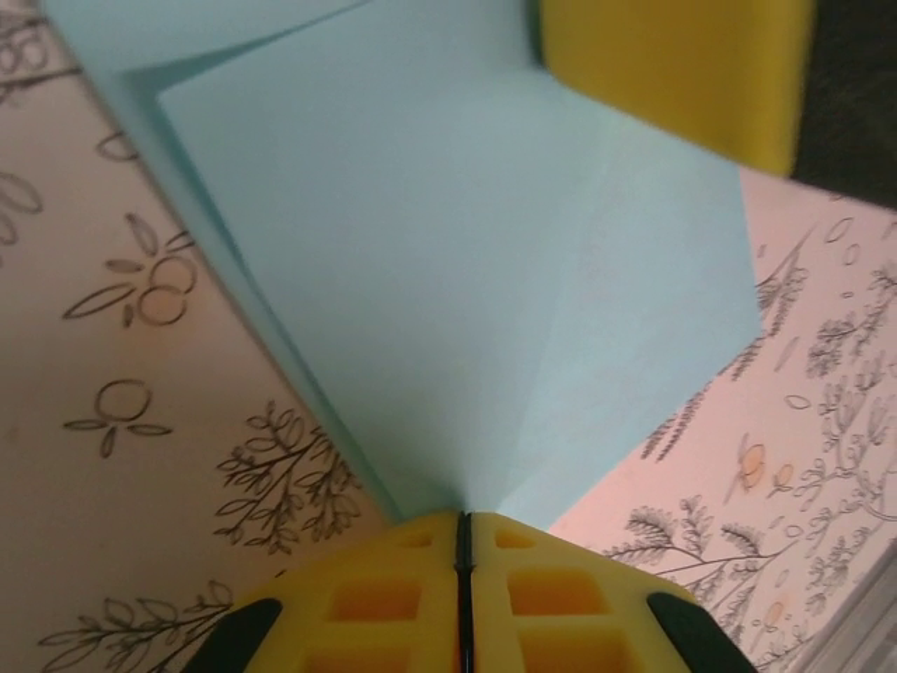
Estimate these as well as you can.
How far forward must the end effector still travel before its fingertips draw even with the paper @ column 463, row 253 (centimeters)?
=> 1.4 centimeters
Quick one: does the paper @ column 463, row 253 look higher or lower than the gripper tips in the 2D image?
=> higher
